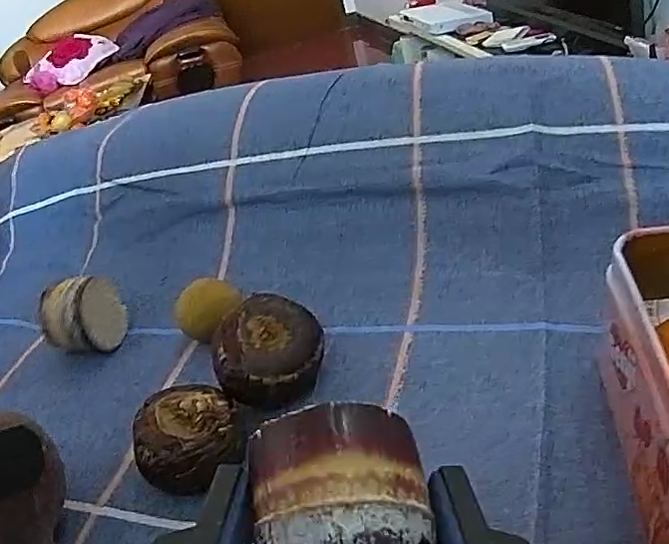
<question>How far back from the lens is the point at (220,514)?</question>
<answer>9.5 centimeters</answer>
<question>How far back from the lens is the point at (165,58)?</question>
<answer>298.6 centimeters</answer>
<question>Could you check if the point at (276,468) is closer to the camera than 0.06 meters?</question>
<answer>no</answer>
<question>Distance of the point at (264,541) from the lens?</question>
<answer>9.7 centimeters</answer>
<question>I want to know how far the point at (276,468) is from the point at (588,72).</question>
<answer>22.8 centimeters</answer>
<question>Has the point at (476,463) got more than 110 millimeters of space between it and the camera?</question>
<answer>yes</answer>
